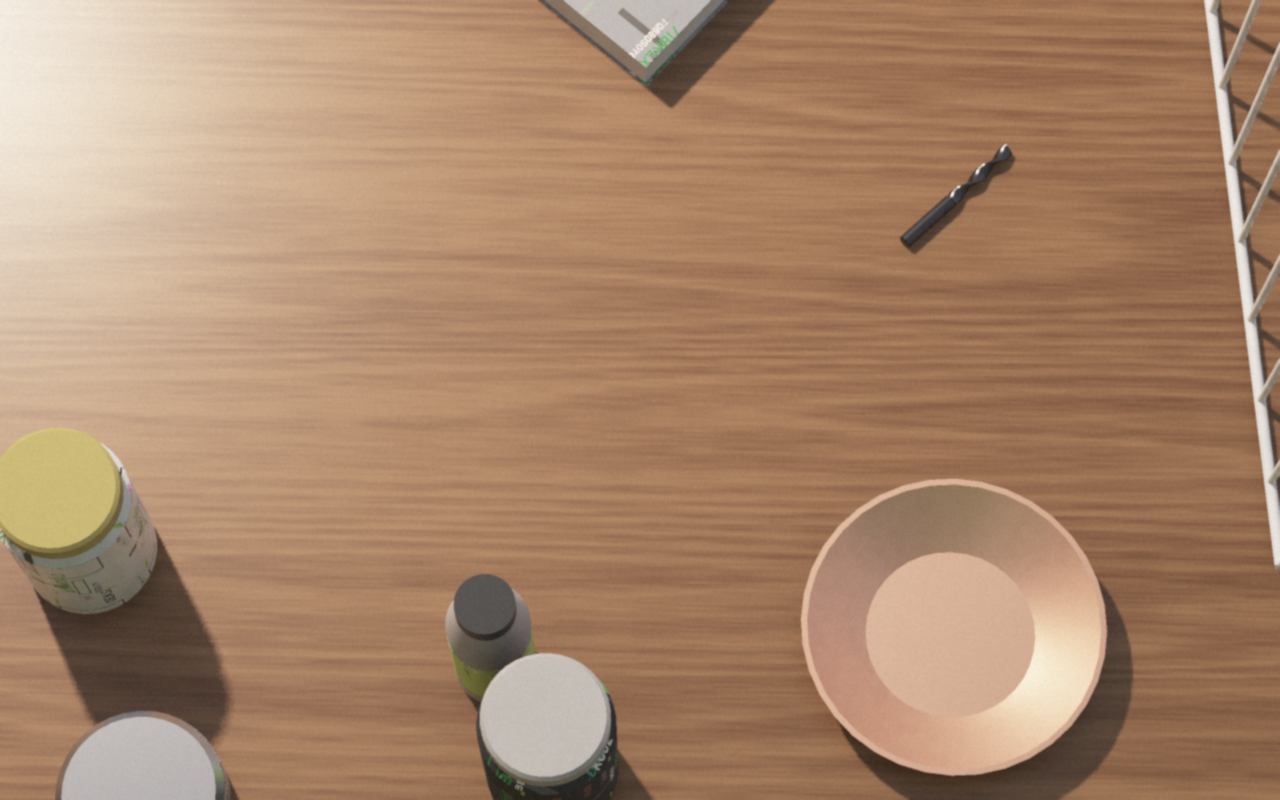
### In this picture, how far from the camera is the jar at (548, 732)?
1.56 metres

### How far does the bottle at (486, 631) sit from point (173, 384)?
0.27 metres

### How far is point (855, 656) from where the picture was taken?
1.69 metres

